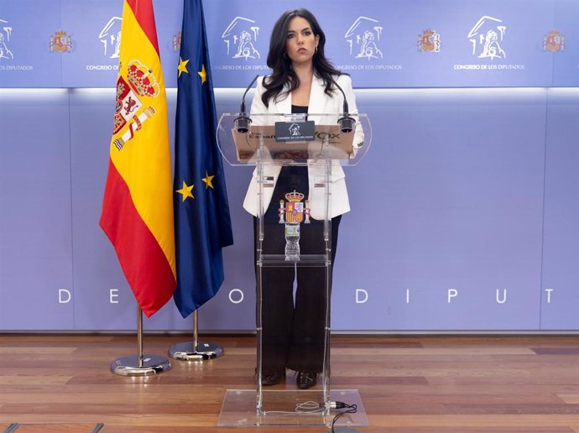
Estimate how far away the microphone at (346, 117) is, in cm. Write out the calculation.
Edge pixels: (333, 81), (351, 131)
Real size across the line of sight ≈ 19.9 cm
Size in the image = sqrt((351 - 333)^2 + (131 - 81)^2) = 53 px
Focal length ≈ 520 px
Distance = focal length * real size / size in the image = 520 * 19.9 / 53 = 195.2 cm
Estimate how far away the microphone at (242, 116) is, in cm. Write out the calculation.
Edge pixels: (256, 75), (239, 132)
Real size across the line of sight ≈ 22.3 cm
Size in the image = sqrt((256 - 239)^2 + (132 - 75)^2) = 59 px
Distance = focal length * real size / size in the image = 520 * 22.3 / 59 = 196.5 cm
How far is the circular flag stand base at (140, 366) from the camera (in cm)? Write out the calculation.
Edge pixels: (110, 367), (170, 363)
Real size across the line of sight ≈ 32.1 cm
Size in the image = sqrt((170 - 110)^2 + (367 - 363)^2) = 60 px
Distance = focal length * real size / size in the image = 520 * 32.1 / 60 = 278.2 cm
